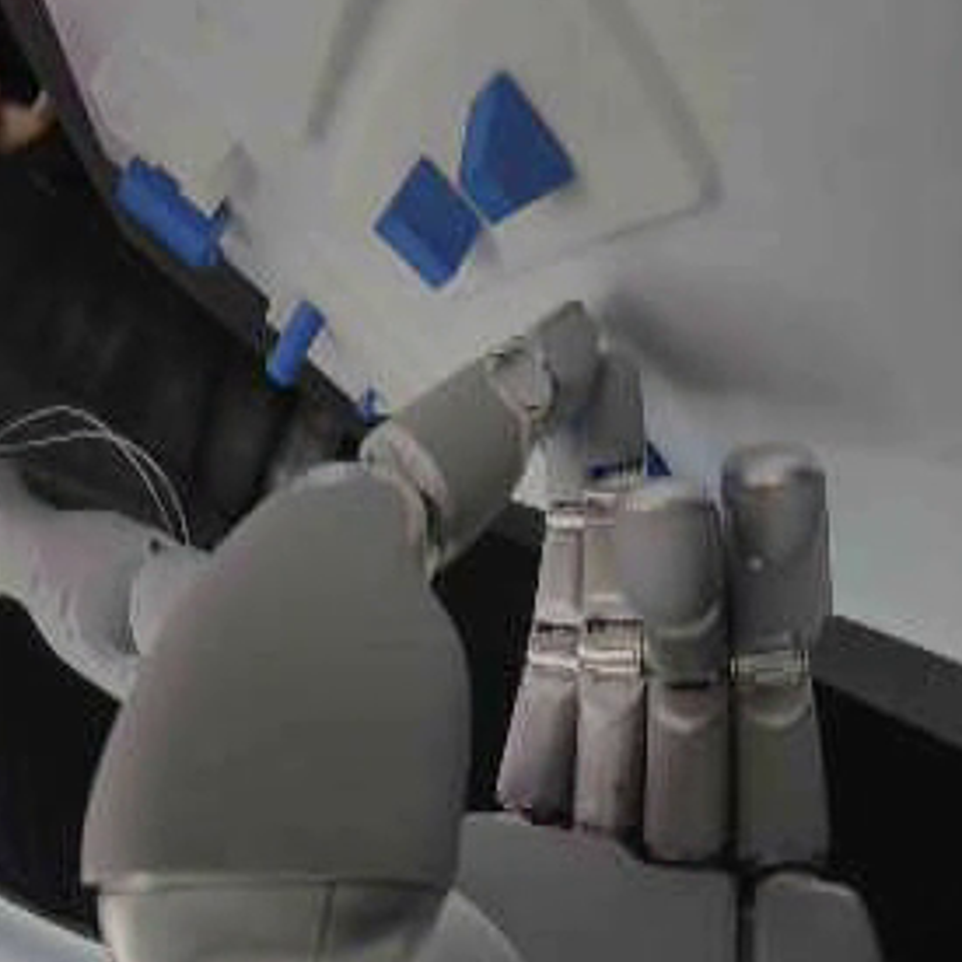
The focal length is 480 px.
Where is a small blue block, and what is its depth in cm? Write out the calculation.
Position in the image: (512, 159)
Opposite edges: (470, 109), (536, 199)
Size in the image = √((536 - 470)² + (199 - 109)²) = 112 px
Actual size ≈ 2.0 cm
Distance = focal length · actual size / size in the image = 480 · 2.0 / 112 = 8.6 cm
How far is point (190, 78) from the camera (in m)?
0.12
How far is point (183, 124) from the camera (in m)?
0.15
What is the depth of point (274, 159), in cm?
14.9
